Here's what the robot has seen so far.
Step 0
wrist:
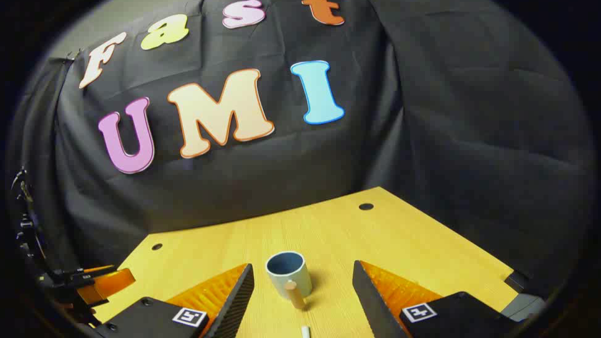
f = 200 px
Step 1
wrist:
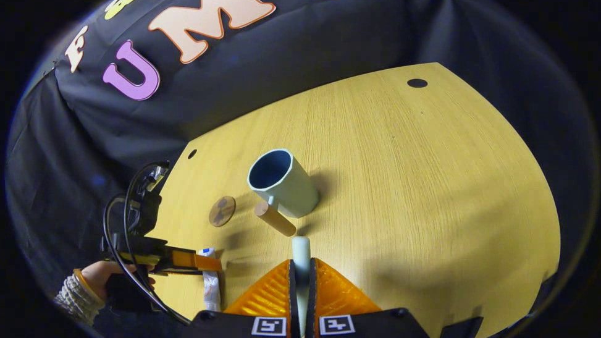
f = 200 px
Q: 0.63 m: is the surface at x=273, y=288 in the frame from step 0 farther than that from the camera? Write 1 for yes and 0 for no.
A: 0
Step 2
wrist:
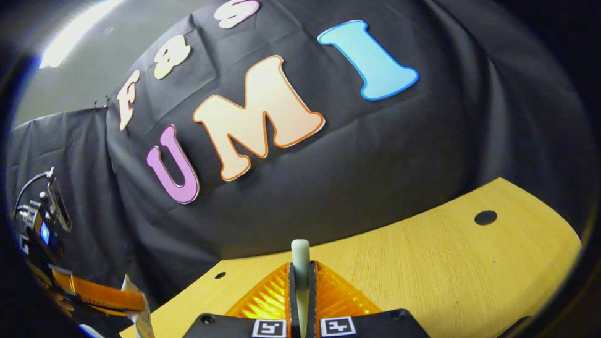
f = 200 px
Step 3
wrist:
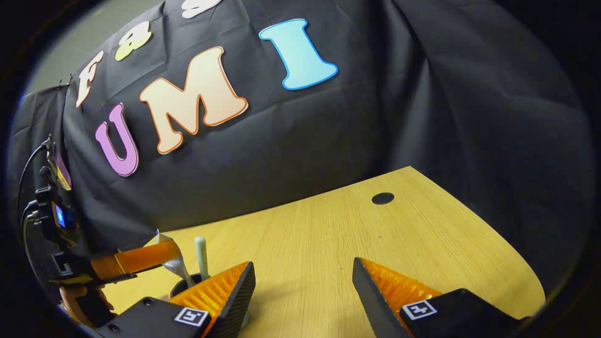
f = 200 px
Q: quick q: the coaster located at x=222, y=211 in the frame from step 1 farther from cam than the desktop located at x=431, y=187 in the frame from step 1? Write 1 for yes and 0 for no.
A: 1
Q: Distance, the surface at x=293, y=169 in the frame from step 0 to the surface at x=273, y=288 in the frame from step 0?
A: 0.50 m
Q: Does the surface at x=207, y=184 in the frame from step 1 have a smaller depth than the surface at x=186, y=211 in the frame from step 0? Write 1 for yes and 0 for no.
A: 1
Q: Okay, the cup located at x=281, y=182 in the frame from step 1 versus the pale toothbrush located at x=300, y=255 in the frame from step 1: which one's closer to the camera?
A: The pale toothbrush
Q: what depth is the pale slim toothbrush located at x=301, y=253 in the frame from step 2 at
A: 0.13 m
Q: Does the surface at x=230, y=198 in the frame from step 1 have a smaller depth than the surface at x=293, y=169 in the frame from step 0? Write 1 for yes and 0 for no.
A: 1
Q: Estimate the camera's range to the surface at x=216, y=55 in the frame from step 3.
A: 0.50 m
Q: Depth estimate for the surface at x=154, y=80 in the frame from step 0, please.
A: 0.55 m
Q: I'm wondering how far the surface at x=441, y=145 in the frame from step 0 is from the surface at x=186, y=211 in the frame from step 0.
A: 1.10 m
